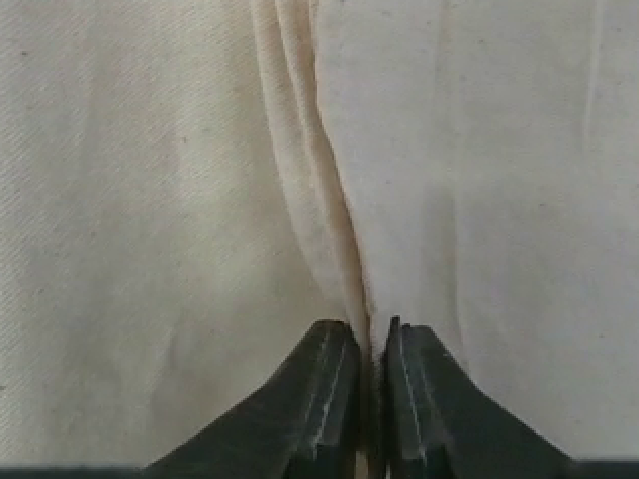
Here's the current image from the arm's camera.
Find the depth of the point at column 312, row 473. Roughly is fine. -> The camera is 8 cm from the point at column 312, row 473.
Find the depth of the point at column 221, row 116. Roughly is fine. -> The camera is 15 cm from the point at column 221, row 116.
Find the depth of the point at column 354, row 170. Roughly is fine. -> The camera is 15 cm from the point at column 354, row 170.
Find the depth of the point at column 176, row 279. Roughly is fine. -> The camera is 15 cm from the point at column 176, row 279.
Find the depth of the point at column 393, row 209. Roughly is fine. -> The camera is 15 cm from the point at column 393, row 209.
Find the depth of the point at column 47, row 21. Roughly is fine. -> The camera is 14 cm from the point at column 47, row 21.
